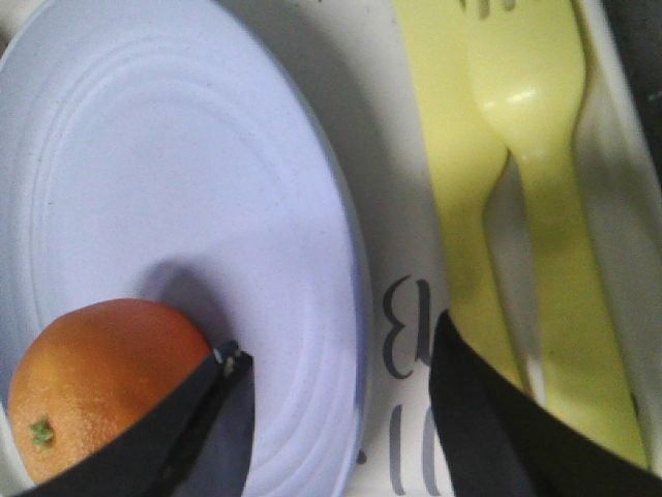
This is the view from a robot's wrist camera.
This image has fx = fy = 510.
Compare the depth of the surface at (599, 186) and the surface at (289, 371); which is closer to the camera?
the surface at (599, 186)
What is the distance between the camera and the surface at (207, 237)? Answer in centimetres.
19.9 cm
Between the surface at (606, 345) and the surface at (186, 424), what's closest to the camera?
the surface at (186, 424)
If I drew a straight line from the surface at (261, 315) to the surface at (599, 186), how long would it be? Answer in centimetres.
11.8 cm
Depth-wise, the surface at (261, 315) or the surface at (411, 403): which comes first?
the surface at (411, 403)
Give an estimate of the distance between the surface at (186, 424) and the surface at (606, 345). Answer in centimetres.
9.8 cm
